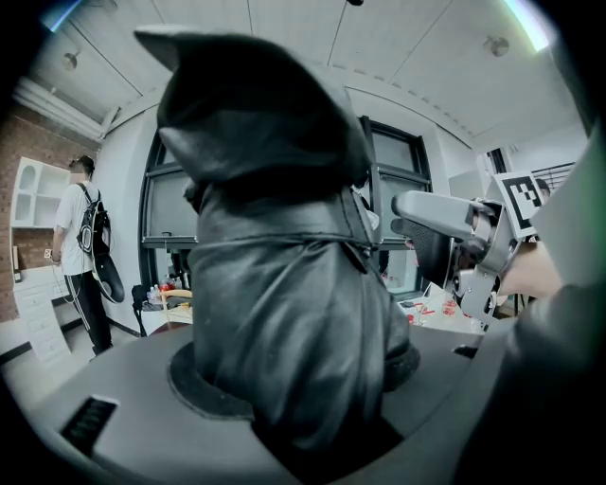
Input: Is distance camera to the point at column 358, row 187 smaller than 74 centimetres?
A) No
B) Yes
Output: A)
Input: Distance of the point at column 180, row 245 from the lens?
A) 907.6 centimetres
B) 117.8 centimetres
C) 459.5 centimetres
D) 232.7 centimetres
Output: B)
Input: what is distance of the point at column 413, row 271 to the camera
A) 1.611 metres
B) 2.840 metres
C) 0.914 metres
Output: A)
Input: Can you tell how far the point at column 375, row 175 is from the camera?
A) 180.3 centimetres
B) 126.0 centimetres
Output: B)
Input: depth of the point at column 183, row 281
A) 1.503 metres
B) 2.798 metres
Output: A)
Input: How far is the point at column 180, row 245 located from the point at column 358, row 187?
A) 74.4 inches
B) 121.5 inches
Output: A)
